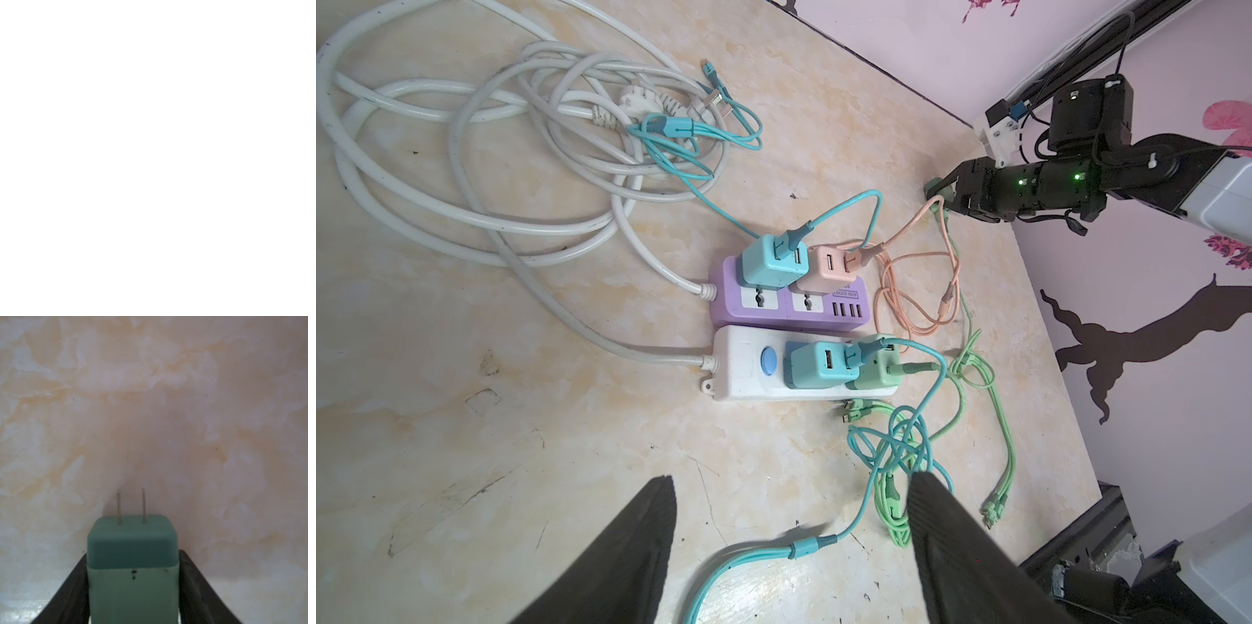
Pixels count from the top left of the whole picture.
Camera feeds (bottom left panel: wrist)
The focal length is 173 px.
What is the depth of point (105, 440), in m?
0.102
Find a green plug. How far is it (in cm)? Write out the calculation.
Pixel: (131, 550)
Edge pixels: (87, 556), (178, 556)
Size in the image = 178 − 87 = 91 px
Real size ≈ 3.9 cm
Distance from the camera = focal length × real size ÷ size in the image = 173 × 3.9 ÷ 91 = 7.4 cm
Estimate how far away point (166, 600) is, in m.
0.074
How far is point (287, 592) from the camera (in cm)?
10.2
